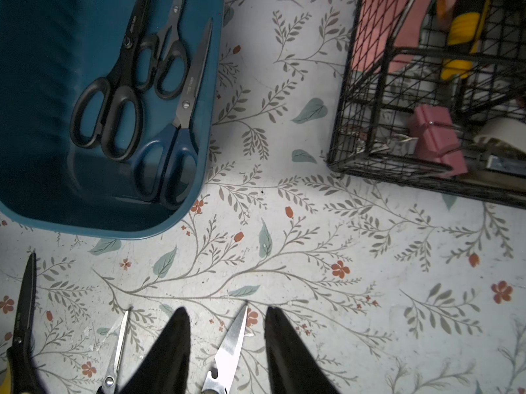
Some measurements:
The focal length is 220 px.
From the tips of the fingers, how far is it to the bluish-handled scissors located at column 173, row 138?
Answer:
15.6 cm
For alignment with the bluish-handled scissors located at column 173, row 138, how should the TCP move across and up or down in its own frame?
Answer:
left 5.5 cm, up 3.9 cm
